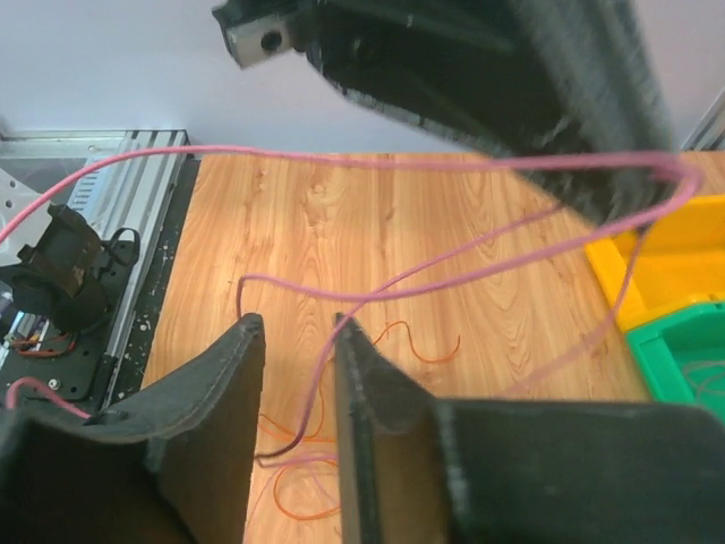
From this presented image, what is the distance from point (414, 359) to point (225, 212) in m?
0.30

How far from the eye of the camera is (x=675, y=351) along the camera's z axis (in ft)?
1.67

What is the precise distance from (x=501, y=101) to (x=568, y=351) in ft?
1.52

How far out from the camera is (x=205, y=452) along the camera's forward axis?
0.239ft

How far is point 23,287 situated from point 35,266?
3.3cm

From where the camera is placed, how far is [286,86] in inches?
24.92

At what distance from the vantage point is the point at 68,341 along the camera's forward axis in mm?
487

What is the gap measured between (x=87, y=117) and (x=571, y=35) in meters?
0.75

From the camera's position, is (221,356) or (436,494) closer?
(436,494)

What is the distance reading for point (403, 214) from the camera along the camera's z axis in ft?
2.01

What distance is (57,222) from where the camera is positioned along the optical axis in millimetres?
411

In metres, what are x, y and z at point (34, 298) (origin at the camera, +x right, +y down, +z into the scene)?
(-0.300, 0.025, 0.414)

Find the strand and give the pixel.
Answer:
(404,164)

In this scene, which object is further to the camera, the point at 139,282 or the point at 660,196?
the point at 139,282

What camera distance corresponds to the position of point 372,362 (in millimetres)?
103

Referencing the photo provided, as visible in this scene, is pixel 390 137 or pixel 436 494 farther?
pixel 390 137

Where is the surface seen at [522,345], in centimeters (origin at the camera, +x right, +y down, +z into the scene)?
(16.2, 7.5, 51.5)

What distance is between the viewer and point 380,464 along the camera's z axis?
4.8 cm
